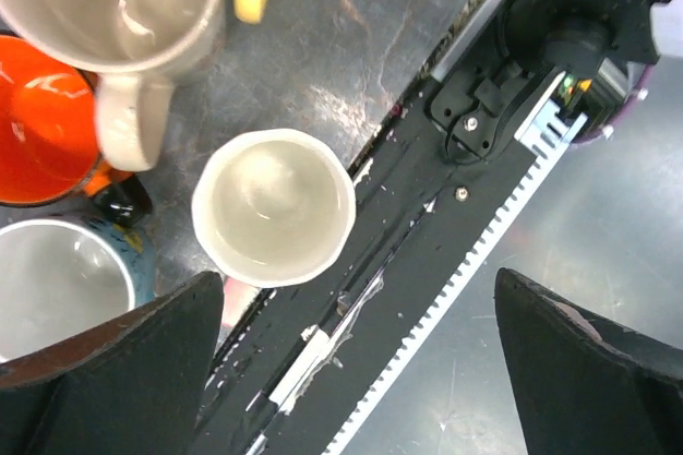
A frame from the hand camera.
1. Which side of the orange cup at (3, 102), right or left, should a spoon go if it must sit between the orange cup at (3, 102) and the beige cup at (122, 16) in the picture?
right
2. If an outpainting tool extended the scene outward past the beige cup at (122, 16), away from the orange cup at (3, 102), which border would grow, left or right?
right
